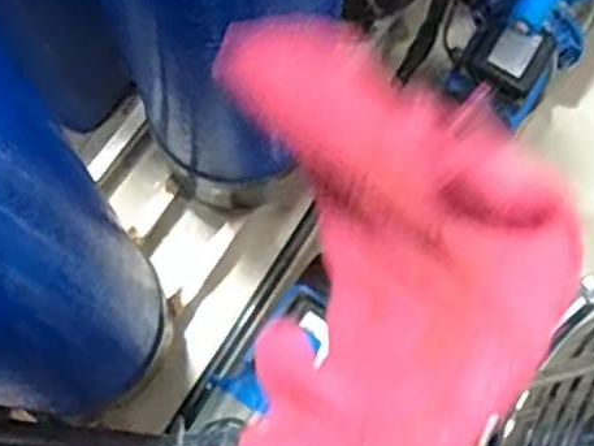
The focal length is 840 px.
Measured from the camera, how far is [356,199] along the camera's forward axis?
42.6 centimetres

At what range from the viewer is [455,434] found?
361 millimetres

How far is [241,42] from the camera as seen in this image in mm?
430

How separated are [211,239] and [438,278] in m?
0.907

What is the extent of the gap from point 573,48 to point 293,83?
926mm

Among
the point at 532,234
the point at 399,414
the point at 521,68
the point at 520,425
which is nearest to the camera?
the point at 399,414

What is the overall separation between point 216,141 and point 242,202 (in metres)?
0.142

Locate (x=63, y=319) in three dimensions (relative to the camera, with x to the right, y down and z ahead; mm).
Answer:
(-220, 90, 784)

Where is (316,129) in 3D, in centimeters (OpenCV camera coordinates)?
(1.0, -4.8, 42.8)

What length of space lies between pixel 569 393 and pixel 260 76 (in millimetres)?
561

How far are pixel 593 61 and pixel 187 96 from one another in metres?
0.771

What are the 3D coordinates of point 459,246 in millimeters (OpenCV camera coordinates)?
(79, 11, 407)

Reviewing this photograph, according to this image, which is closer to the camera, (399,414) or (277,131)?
(399,414)

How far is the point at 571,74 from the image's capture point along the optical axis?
145.7 centimetres

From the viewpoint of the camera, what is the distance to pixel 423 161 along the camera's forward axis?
0.396m

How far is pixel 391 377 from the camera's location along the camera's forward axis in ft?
1.269

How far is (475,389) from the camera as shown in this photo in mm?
363

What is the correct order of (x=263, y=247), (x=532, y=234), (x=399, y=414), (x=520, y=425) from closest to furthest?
1. (x=399, y=414)
2. (x=532, y=234)
3. (x=520, y=425)
4. (x=263, y=247)

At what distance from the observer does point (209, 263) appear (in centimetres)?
129.9

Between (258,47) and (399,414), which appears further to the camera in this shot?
(258,47)

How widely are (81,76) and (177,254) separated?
0.311 metres

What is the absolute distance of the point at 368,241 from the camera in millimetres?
453

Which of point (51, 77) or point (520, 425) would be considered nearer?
point (520, 425)
